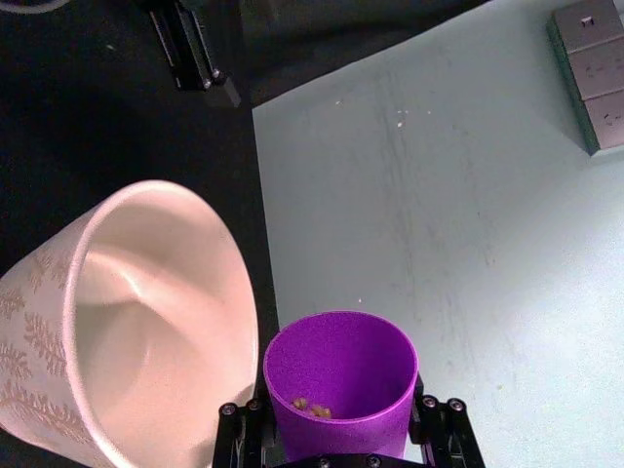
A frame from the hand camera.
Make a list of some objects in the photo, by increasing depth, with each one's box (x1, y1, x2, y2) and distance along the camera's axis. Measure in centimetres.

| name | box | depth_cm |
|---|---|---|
| gray block | [568, 38, 624, 100] | 63.7 |
| gray block | [554, 0, 624, 54] | 65.2 |

